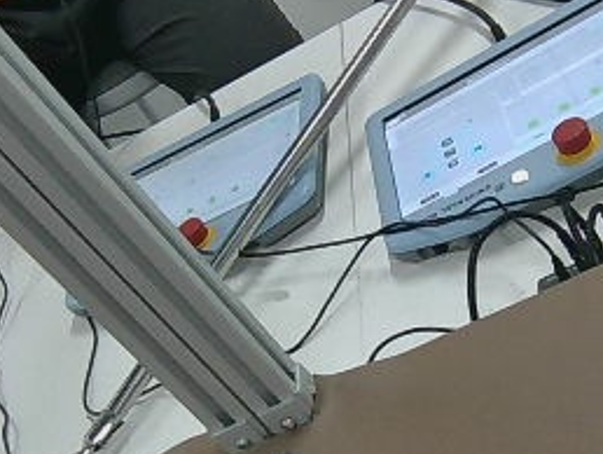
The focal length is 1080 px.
| the spot at pixel 517,22 minus the spot at pixel 459,345 depth | 43 centimetres |
| the spot at pixel 442,62 minus the spot at pixel 354,429 depth | 46 centimetres |
| the spot at pixel 527,141 minus the spot at pixel 111,162 depth | 31 centimetres |
| 3D dist the spot at pixel 459,345 to the spot at pixel 527,141 | 29 centimetres |
| 3D dist the spot at pixel 442,62 to the spot at pixel 111,162 | 59 centimetres |
